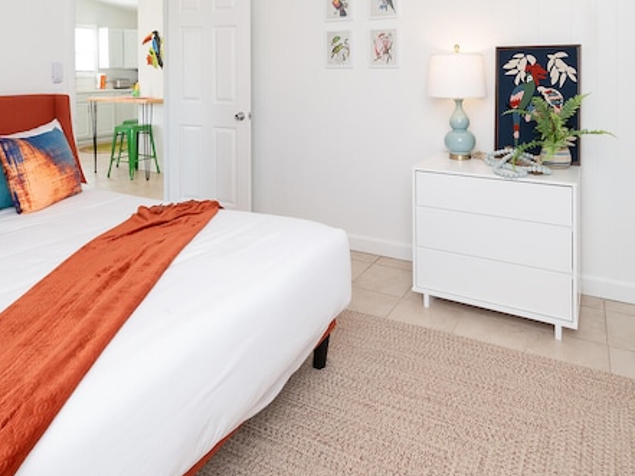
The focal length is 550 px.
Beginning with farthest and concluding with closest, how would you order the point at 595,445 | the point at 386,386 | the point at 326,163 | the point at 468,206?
the point at 326,163
the point at 468,206
the point at 386,386
the point at 595,445

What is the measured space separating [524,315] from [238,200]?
2.35 m

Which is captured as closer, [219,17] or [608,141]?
[608,141]

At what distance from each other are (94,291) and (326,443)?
94 centimetres

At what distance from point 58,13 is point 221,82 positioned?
4.03 feet

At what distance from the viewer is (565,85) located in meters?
3.10

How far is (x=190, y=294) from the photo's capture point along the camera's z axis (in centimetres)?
157

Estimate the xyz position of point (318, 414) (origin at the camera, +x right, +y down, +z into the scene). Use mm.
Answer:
(4, 664, 2086)

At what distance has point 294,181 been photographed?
14.2 feet

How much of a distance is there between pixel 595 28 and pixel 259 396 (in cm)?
270

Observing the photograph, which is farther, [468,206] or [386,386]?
[468,206]

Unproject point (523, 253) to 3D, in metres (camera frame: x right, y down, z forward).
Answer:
(1.03, 0.08, 2.80)

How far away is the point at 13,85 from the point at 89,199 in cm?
105

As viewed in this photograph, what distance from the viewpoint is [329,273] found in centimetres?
209

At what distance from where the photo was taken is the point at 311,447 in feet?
6.23

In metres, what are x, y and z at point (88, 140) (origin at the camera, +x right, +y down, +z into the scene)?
(-3.99, -1.71, 9.49)

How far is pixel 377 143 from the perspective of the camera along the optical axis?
3893 mm

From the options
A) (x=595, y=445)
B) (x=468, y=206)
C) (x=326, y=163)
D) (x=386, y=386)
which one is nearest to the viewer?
(x=595, y=445)

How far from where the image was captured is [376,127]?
388cm

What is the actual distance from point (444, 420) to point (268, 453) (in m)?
0.67

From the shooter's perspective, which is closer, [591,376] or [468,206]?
[591,376]

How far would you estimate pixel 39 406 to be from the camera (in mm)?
1039

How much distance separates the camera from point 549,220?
270 cm
